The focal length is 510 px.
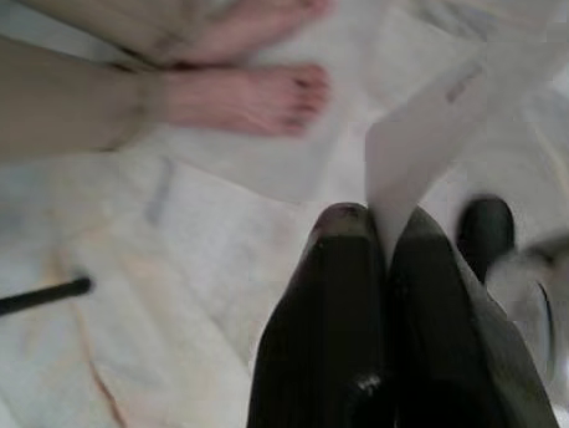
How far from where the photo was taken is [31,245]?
0.84 metres

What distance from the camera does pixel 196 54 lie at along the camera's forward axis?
0.64m

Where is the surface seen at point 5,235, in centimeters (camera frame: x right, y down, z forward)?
(-44.9, 3.4, 86.7)

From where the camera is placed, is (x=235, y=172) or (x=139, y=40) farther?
(x=235, y=172)

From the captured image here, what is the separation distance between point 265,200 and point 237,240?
6.8 centimetres

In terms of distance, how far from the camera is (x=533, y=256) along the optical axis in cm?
31.7

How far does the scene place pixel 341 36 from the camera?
0.66 meters

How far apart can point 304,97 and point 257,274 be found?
9.68 inches

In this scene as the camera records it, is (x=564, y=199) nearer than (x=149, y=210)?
Yes

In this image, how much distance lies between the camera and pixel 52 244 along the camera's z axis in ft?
2.71

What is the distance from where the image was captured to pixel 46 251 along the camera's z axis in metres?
0.83

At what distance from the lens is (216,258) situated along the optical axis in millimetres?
720

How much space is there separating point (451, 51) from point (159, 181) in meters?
0.44

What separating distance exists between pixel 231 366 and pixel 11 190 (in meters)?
0.47

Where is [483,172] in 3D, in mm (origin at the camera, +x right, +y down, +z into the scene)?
(248, -51, 609)

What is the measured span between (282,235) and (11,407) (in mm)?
504

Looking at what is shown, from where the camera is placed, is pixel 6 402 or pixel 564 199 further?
pixel 6 402

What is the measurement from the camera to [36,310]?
82.8 cm

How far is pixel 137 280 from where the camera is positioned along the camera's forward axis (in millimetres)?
762

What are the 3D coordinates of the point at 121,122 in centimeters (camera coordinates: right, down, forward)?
(-17.3, -9.8, 55.3)

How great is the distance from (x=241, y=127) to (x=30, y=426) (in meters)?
0.55
